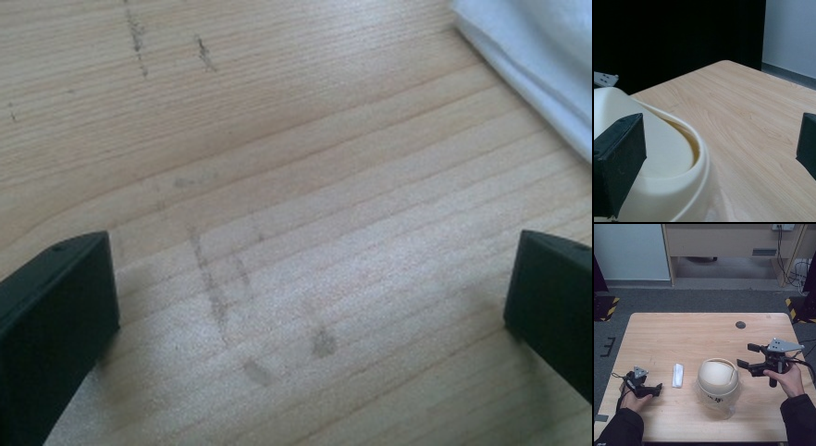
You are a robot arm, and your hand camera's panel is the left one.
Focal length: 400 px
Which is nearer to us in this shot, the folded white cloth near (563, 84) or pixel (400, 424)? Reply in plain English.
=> It's pixel (400, 424).
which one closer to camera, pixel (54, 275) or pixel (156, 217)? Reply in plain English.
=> Pixel (54, 275), I think.
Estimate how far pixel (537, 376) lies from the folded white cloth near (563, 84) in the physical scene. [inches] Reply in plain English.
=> Close to 3.5 in.
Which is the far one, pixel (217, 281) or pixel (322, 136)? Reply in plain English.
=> Farther: pixel (322, 136)
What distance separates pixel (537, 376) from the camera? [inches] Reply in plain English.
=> 3.9 in from the camera.
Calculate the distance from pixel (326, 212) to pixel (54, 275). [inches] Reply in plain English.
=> Close to 2.8 in.
